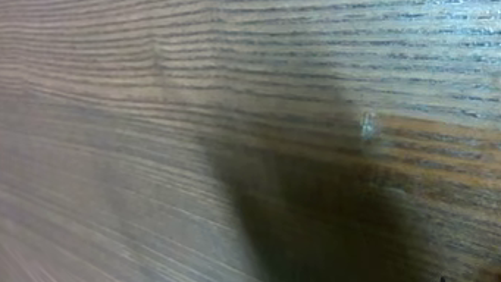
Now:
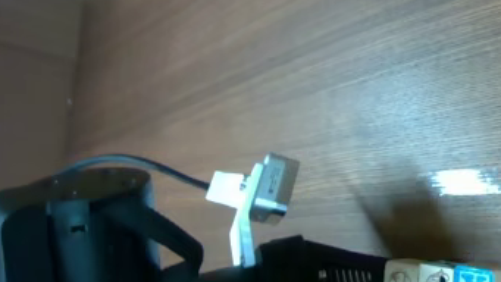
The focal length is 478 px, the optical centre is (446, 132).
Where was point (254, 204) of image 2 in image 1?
out of view
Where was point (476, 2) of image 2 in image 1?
out of view
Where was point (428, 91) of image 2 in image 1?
out of view
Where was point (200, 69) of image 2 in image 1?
out of view
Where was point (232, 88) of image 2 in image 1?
out of view
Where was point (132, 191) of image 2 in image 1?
moved
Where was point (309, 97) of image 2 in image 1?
out of view
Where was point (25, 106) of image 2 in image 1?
out of view
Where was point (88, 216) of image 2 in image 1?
out of view
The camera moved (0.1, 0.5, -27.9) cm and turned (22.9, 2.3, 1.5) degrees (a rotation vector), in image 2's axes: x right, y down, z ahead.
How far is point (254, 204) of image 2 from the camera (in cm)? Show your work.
In image 1: out of view, so can't triangulate
Estimated depth ≈ 31.5 cm
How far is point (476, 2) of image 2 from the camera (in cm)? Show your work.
In image 1: out of view, so can't triangulate
Estimated depth ≈ 37.7 cm
